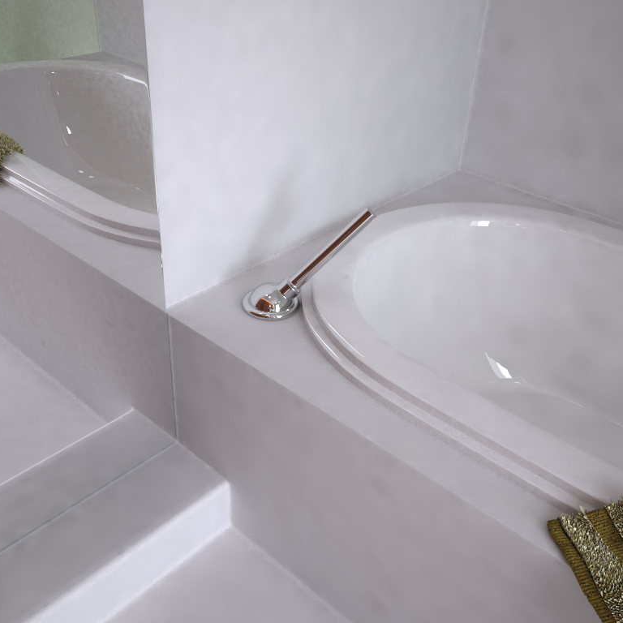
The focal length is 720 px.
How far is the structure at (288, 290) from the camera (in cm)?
136.9
